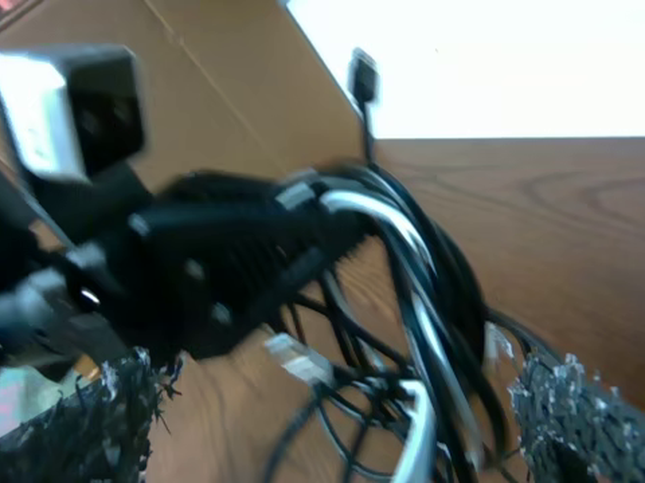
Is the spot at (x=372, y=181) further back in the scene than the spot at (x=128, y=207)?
no

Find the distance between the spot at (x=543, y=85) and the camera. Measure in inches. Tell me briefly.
Somewhere near 22.0 in.

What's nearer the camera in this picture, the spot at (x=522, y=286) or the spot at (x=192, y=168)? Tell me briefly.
The spot at (x=522, y=286), by the look of it.

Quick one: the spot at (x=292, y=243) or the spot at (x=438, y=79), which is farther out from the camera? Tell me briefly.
Looks like the spot at (x=438, y=79).

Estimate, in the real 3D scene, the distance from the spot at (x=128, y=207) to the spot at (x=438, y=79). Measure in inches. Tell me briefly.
Around 25.2 in, point to point.

